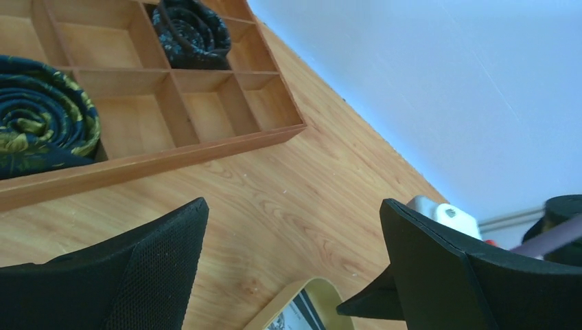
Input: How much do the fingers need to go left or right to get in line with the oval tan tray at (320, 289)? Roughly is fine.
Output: right: 3 cm
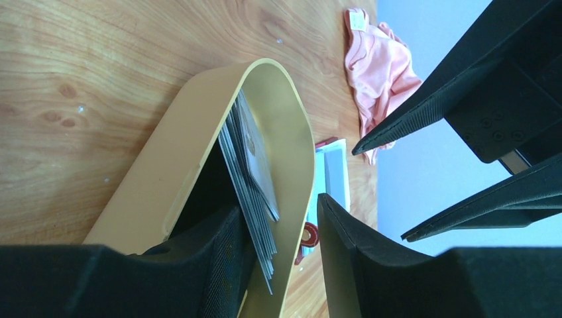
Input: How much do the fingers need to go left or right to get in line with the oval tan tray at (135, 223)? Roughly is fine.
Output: left: 5 cm
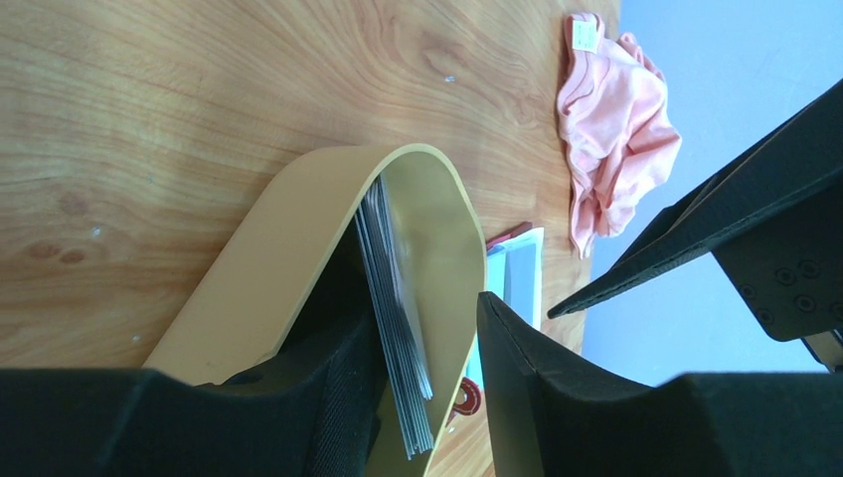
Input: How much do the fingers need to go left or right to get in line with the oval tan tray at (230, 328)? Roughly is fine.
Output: left: 5 cm
